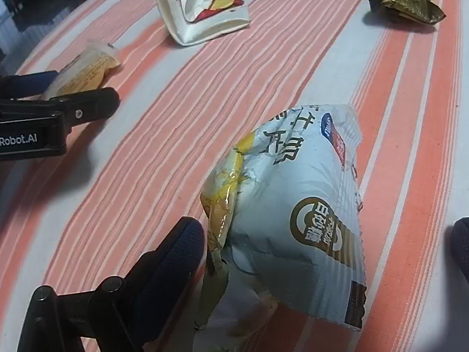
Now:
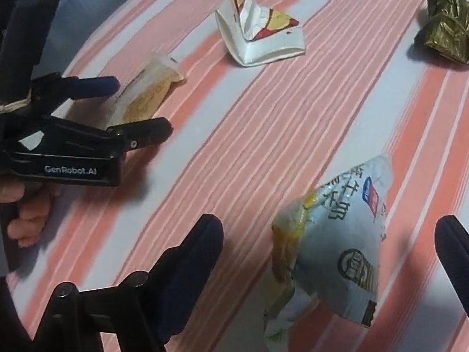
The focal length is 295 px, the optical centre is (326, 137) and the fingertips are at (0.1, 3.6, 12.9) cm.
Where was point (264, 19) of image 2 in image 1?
[207, 2]
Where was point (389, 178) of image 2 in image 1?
[357, 133]
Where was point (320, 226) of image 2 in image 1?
[264, 182]
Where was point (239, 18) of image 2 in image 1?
out of view
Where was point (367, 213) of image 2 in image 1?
[330, 153]
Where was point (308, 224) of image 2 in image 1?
[246, 182]
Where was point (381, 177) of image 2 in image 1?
[345, 124]
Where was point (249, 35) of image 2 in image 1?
[191, 16]
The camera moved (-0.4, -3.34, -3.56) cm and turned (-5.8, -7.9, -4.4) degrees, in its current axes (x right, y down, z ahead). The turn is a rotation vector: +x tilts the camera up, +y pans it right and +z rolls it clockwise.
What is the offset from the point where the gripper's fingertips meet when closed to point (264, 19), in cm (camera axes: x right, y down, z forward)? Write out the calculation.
In image 1: (207, 2)
Lens distortion: too large to triangulate
Depth ~ 24.0 cm
Right of the camera ~ -5.4 cm
Down from the camera ~ -10.3 cm
From the fingertips = (right, down, depth) - fingertips = (-5.4, -10.3, 24.0) - (0.1, 3.6, 12.9) = (-5.5, -13.9, 11.1) cm
Between the fingers? no
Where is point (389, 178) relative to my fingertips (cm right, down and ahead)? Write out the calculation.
In image 1: (357, 133)
Lens distortion: small
Corrected for the turn = (357, 133) rotated by (5.8, 7.9, 4.4) degrees = (401, 107)
Shift in y = 107 - 178 = -71 px
Pixels from centre = 107 - 137 = -30 px
Depth = (focal length * move down - pixels from centre * move ahead) / shift = (295 * (-3.34) - (-30) * (-3.56)) / (-71) = (-985.3 - 106.8) / (-71) = -1092.1 / (-71) = 15.4 cm
Right of the camera = (x - centre x) * depth / focal length = (389 - 326) * 15.4 / 295 = 3.3 cm
Down from the camera = (y - centre y) * depth / focal length = (178 - 137) * 15.4 / 295 = 2.1 cm
From the fingertips = (right, down, depth) - fingertips = (3.3, 2.1, 15.4) - (0.1, 3.6, 12.9) = (3.2, -1.5, 2.5) cm
Between the fingers? no
